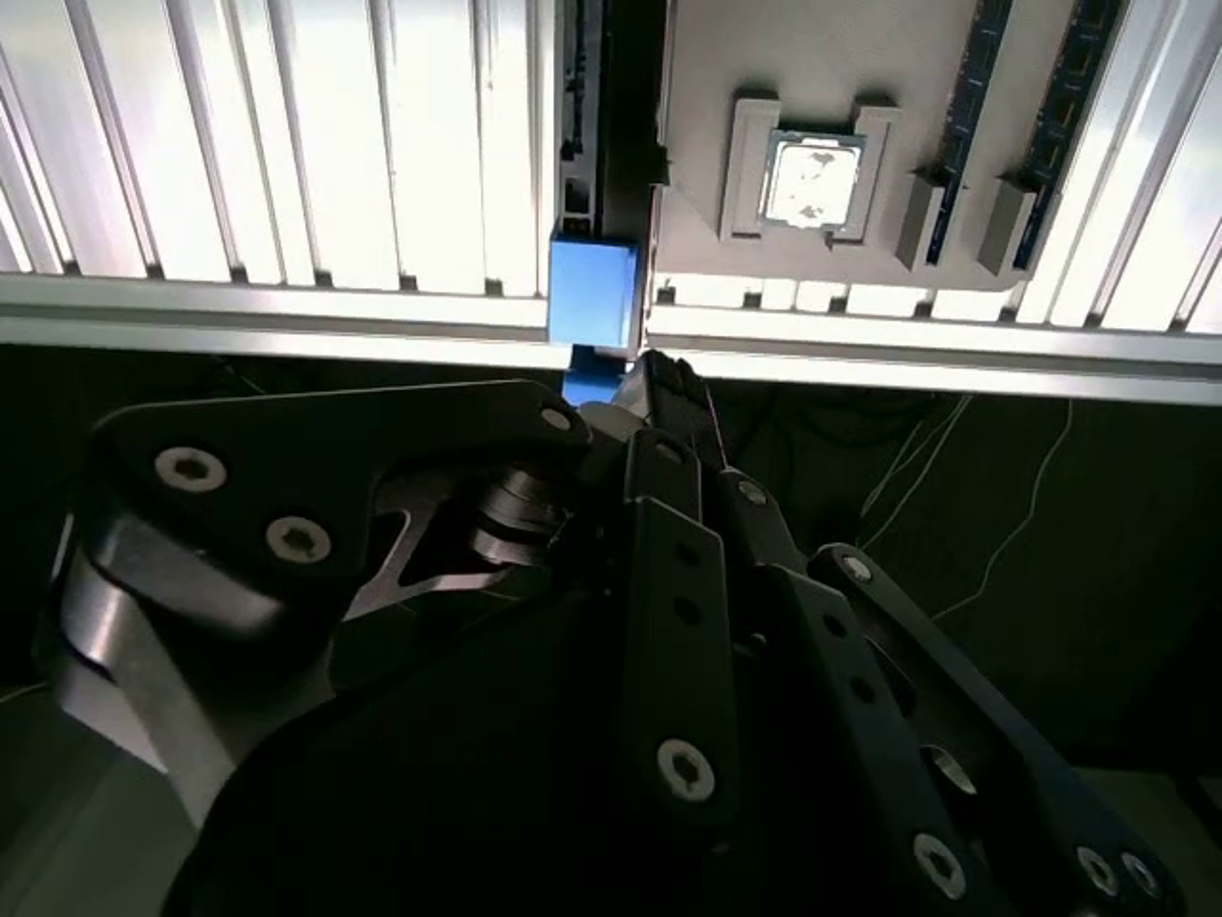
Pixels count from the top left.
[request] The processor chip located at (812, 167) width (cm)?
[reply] 3.5 centimetres.
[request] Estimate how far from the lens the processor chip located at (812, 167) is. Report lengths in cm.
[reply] 29.8 centimetres.
